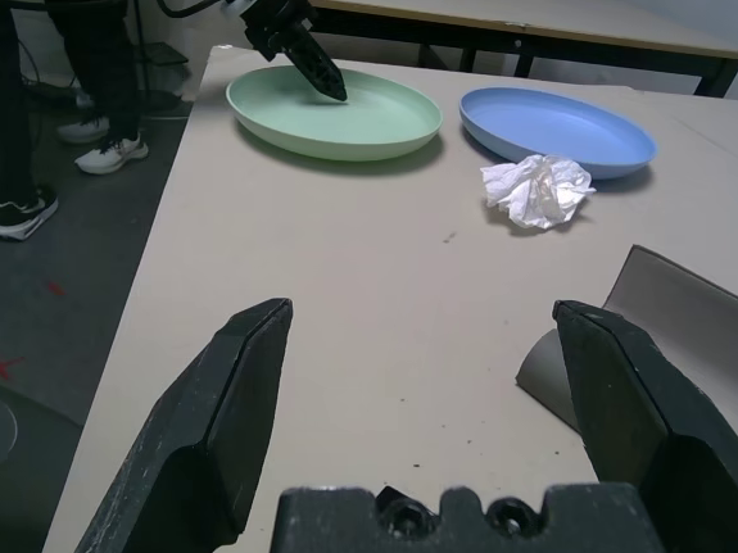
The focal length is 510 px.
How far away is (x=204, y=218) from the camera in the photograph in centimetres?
30.3

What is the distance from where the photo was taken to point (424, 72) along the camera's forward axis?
0.640m

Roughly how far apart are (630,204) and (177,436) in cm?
43.1

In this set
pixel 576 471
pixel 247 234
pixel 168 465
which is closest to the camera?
pixel 168 465

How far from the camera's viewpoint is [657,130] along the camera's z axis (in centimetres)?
60.5

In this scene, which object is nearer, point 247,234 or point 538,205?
point 247,234

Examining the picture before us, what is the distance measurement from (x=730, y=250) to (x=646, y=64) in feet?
3.436

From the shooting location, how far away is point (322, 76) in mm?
475

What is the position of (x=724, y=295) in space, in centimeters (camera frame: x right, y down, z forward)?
(16.7, 0.9, 23.6)

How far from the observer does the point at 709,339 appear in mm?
248

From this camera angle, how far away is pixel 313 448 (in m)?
0.194

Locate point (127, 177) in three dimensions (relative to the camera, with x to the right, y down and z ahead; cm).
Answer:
(-80.8, -33.2, 168.8)

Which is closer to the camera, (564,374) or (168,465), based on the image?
(168,465)

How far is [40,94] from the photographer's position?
2036 millimetres

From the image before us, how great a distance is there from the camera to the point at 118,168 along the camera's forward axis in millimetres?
1717

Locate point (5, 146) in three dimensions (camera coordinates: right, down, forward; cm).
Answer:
(-90.0, -32.1, 124.3)

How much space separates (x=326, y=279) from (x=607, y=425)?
19.6 cm

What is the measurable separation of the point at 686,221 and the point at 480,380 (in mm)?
286

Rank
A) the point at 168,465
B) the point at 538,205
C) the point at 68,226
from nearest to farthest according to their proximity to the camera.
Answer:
the point at 168,465
the point at 538,205
the point at 68,226

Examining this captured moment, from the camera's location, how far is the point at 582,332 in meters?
0.110

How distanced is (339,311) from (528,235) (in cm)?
16.4

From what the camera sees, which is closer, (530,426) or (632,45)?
(530,426)

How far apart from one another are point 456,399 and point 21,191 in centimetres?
148.2
